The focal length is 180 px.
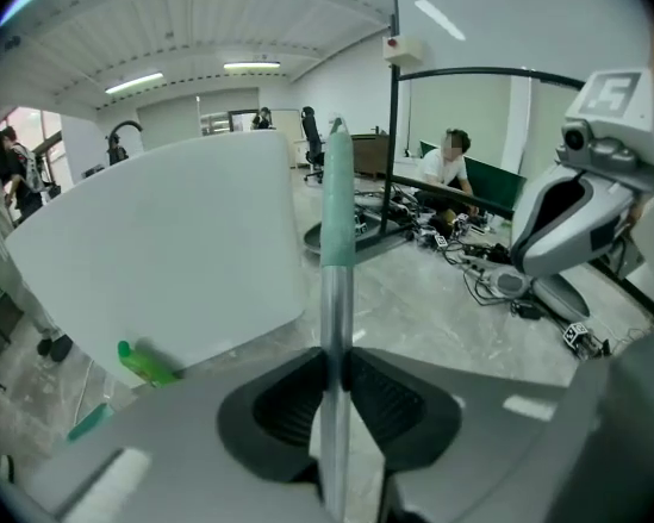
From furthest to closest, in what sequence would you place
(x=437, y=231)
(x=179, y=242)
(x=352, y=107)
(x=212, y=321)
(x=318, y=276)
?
(x=352, y=107) > (x=437, y=231) > (x=318, y=276) > (x=212, y=321) > (x=179, y=242)

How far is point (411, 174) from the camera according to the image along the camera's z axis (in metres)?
2.571

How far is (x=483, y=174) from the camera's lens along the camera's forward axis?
1.344 meters

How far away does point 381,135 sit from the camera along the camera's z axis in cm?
238.9

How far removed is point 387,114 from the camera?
2441 millimetres

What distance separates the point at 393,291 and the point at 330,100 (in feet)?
14.542

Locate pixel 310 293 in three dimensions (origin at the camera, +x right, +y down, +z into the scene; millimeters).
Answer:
(-66, 127, 701)

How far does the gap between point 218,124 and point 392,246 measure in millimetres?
5550

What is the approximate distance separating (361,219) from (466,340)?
814 mm

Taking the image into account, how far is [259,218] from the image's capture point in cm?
39.1

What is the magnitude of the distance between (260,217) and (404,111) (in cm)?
325.7

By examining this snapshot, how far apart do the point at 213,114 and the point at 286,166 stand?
18.370 ft

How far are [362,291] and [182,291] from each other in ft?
1.955

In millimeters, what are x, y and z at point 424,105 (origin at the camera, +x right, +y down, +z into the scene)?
(1452, -2400, 2009)

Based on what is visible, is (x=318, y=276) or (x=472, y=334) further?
(x=318, y=276)

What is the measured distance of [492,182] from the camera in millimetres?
1311

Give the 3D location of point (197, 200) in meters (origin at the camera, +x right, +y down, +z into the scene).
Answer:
(-0.253, -0.118, 0.301)

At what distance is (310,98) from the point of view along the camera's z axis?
3.583m

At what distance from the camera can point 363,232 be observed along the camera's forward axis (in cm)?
98.1

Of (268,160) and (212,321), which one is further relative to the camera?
(212,321)

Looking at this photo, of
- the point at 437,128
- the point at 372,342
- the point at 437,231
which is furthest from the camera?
the point at 437,128

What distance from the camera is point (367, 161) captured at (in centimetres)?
273.5

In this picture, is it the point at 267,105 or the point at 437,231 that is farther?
the point at 267,105
